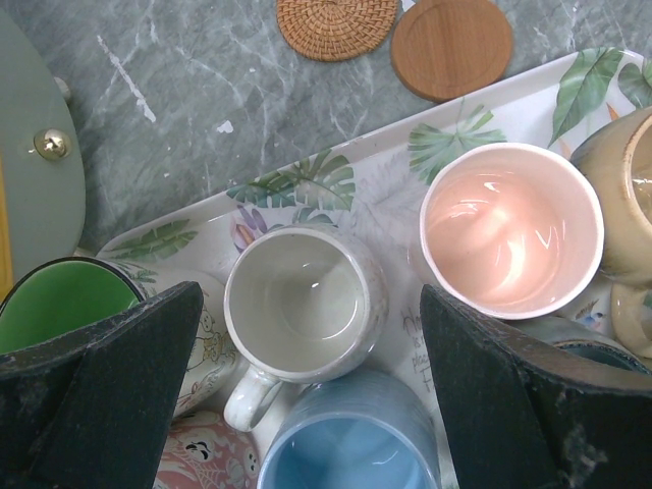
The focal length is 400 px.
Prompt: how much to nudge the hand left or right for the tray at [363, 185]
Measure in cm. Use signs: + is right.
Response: 2.5

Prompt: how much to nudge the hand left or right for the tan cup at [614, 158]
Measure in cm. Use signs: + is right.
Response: 14.2

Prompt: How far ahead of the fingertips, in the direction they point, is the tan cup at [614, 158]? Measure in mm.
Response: 80

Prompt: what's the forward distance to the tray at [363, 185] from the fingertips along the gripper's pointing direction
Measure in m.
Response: 0.146

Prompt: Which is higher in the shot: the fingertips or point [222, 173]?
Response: point [222, 173]

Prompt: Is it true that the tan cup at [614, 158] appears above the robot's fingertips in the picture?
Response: yes

